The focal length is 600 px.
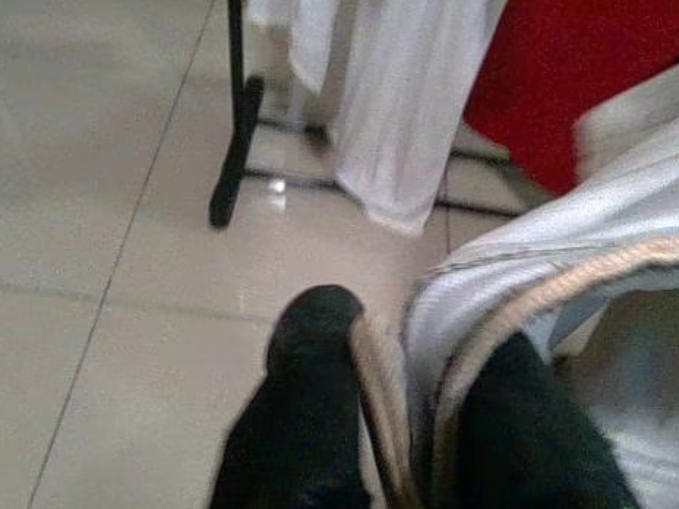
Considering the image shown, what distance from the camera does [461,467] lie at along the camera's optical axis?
0.208ft

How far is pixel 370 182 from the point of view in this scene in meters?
1.025

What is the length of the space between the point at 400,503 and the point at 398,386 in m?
0.013

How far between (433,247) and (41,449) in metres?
0.626

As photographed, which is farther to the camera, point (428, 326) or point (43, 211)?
point (43, 211)

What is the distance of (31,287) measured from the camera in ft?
2.779

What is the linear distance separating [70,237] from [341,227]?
16.16 inches

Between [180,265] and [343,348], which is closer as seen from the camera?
[343,348]

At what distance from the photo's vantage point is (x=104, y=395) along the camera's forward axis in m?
0.794

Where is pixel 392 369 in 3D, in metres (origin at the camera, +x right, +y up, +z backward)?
(0.006, -0.013, -0.069)

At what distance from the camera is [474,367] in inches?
2.57

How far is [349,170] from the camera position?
1.027 m

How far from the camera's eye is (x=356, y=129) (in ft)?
3.252

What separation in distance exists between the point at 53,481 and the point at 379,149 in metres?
0.679

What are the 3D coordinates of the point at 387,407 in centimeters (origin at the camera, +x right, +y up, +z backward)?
(0.5, -1.7, -6.7)

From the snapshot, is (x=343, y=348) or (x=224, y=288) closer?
(x=343, y=348)

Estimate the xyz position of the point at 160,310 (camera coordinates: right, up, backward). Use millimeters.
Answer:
(-256, -82, -854)

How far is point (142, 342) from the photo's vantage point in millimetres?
830

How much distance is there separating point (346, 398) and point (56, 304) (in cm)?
87.4

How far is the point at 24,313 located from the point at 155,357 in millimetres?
193

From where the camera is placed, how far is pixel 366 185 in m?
1.026
